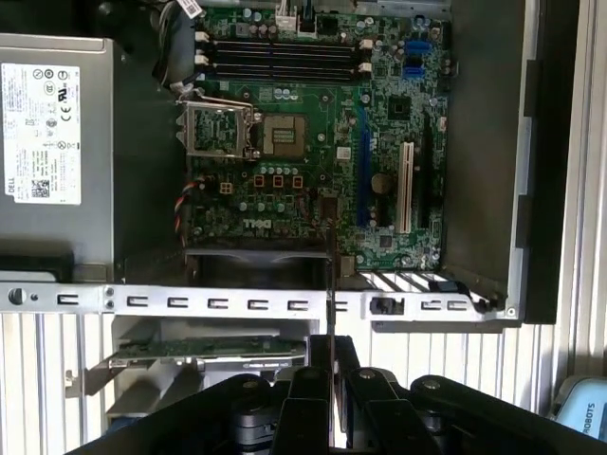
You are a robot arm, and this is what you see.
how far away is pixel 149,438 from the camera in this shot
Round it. approximately 0.08 m
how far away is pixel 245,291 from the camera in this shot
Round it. approximately 0.21 m
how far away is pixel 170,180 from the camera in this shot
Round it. approximately 0.32 m
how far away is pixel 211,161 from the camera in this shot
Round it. approximately 0.35 m
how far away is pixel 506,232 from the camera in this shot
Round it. approximately 0.23 m
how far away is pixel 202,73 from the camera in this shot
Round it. approximately 0.34 m
